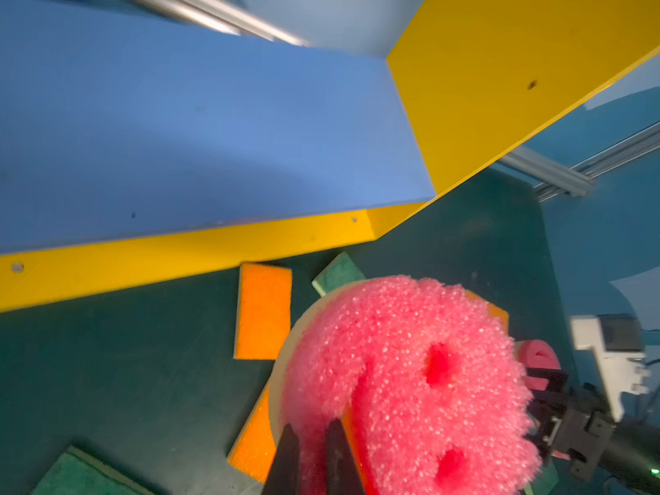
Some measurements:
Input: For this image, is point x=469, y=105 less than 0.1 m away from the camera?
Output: nope
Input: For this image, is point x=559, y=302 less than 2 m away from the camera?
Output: yep
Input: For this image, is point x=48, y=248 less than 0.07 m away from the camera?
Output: nope
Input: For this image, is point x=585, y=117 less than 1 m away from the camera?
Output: yep
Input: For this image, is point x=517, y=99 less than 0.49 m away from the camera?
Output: yep
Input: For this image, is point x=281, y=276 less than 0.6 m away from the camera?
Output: yep
